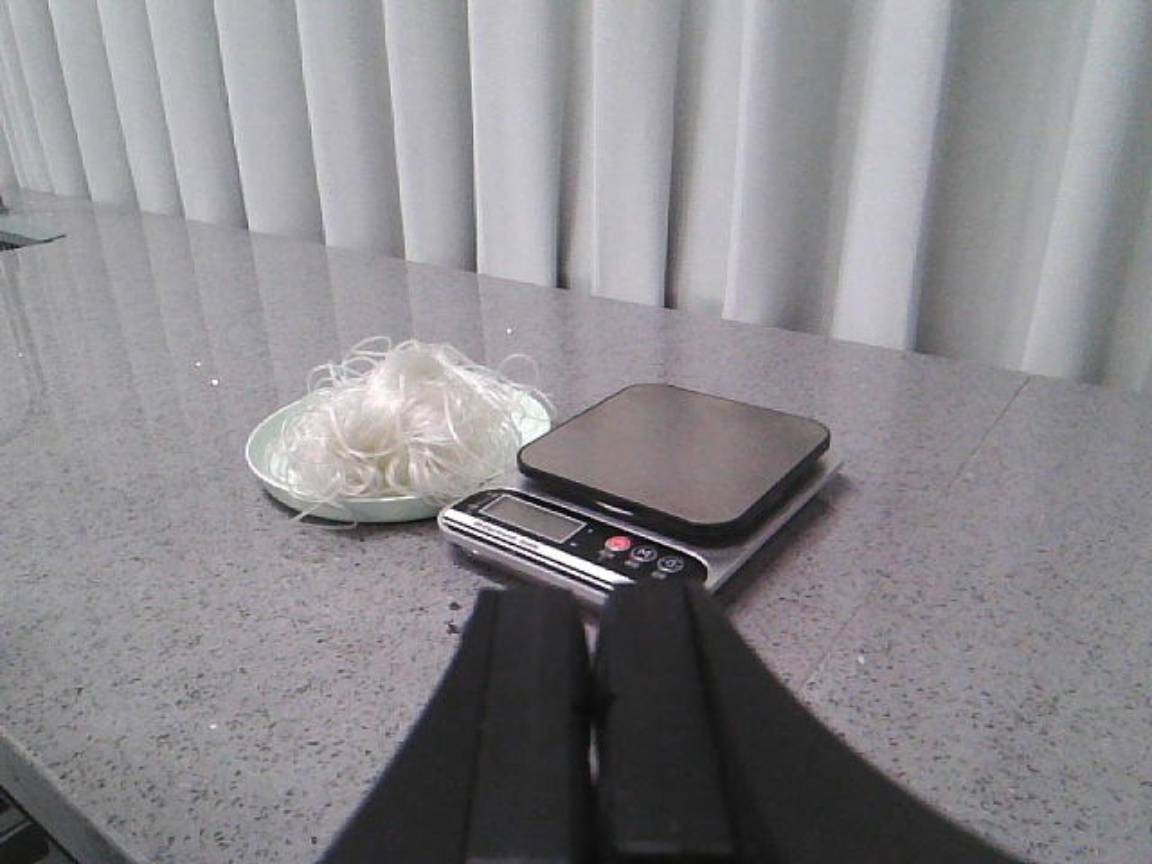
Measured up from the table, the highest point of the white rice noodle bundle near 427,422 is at 82 millimeters.
